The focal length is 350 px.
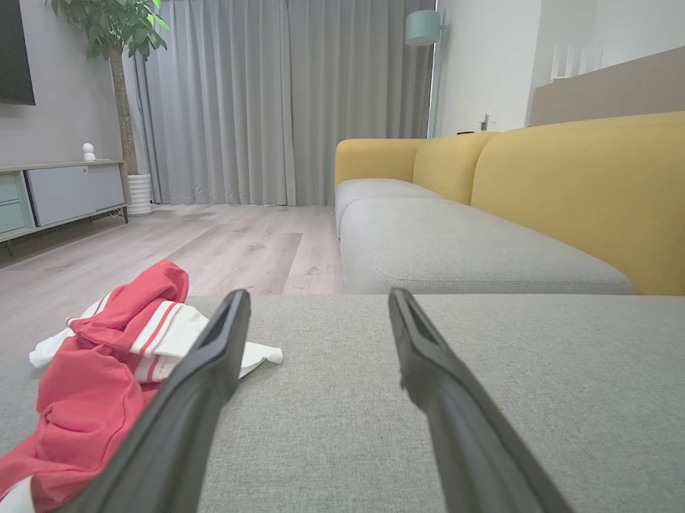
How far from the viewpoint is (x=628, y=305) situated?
0.493 metres

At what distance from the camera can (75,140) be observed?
2.559 metres

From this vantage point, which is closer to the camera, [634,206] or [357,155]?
[634,206]

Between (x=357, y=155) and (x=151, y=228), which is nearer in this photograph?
(x=151, y=228)

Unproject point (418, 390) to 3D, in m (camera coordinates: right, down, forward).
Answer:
(0.018, 0.032, 0.084)

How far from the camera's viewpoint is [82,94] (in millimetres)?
2630

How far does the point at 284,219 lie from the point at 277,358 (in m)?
2.734

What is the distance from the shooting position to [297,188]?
3742 millimetres

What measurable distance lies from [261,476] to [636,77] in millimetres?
1604

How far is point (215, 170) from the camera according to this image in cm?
365.2

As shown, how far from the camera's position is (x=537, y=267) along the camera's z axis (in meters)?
0.742

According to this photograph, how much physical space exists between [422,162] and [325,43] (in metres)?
1.748

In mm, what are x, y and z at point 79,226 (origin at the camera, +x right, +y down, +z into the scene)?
(-2030, -233, 2538)

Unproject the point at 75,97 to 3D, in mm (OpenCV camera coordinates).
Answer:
(-2060, -1243, 2552)

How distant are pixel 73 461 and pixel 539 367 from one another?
36.5 centimetres

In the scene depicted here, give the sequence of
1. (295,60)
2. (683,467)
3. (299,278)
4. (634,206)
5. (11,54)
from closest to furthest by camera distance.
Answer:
1. (683,467)
2. (634,206)
3. (299,278)
4. (11,54)
5. (295,60)

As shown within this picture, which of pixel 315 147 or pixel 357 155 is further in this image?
pixel 315 147

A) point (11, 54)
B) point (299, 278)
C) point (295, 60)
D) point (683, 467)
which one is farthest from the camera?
point (295, 60)

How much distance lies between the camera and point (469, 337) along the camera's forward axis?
0.376m

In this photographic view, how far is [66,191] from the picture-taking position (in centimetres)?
202.2

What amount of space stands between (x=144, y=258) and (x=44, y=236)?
110.3 cm

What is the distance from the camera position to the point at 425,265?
74.2 centimetres

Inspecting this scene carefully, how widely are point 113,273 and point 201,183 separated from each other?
2.263 meters
